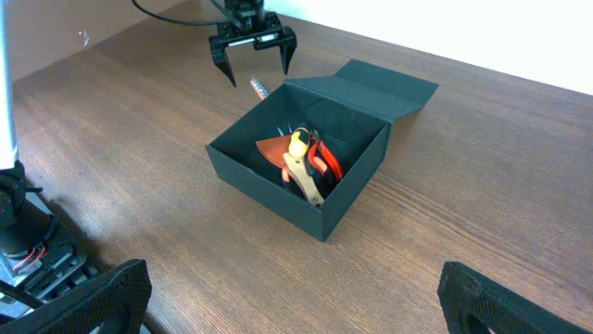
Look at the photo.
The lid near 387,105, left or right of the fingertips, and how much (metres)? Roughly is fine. Close to 0.15 m right.
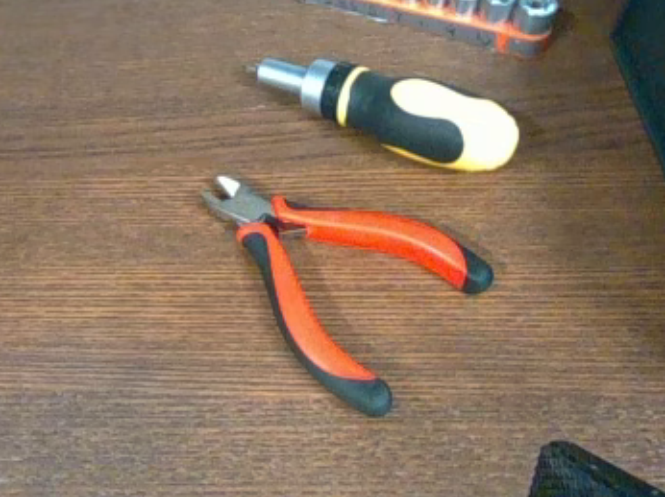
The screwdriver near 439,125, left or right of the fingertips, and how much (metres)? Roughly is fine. Close to 0.07 m right.
